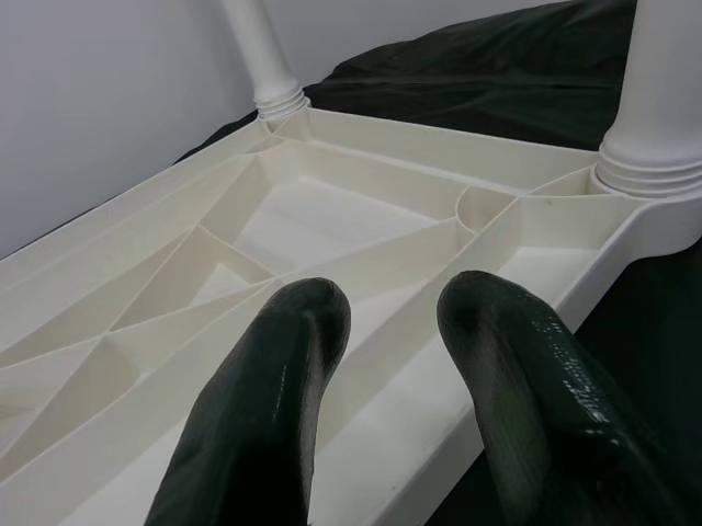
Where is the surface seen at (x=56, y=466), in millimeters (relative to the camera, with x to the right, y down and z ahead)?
(-116, 81, 175)

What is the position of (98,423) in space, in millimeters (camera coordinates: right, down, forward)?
(-104, 67, 182)

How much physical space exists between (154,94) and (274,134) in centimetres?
13.5

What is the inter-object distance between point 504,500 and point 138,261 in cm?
32.4

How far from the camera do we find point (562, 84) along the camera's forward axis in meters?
0.409

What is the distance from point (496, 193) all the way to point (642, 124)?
0.078 meters

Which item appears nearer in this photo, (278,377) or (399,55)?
(278,377)

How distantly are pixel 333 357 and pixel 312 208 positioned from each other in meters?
0.266

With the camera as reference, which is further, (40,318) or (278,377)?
(40,318)

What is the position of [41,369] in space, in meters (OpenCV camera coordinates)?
(-0.164, 0.058, 0.235)

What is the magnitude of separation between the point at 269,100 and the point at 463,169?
0.676ft

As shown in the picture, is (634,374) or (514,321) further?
(634,374)

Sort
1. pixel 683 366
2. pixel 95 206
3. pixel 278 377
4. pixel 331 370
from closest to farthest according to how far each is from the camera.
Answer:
pixel 278 377
pixel 331 370
pixel 683 366
pixel 95 206

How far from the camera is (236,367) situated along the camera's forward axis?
66mm

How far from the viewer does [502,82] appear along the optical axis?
1.495 ft

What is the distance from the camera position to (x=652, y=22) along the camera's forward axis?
18.4 centimetres

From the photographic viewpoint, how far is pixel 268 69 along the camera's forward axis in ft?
1.293

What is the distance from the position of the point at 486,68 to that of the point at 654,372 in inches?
16.39

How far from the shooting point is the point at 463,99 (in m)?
0.446

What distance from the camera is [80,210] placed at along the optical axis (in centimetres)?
41.6

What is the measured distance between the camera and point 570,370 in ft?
0.206

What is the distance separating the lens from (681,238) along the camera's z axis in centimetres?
20.4

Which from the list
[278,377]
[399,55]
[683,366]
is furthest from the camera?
[399,55]
